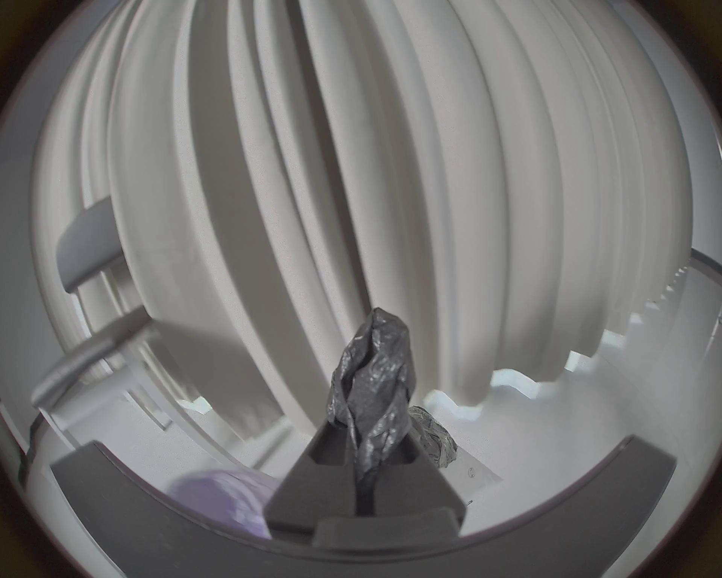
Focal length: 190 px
Question: Please give distance of the surface at (494, 265) from the surface at (319, 410).
Answer: ~46.1 centimeters

Question: Please report the distance between the lens and the surface at (290, 461).
Answer: ~37.1 centimeters

Question: Give me the depth of the surface at (237, 141).
Answer: ~22.8 centimeters

Question: What is the distance between the surface at (410, 190) and the surface at (290, 461), measured point to point?
Answer: ~64.5 centimeters

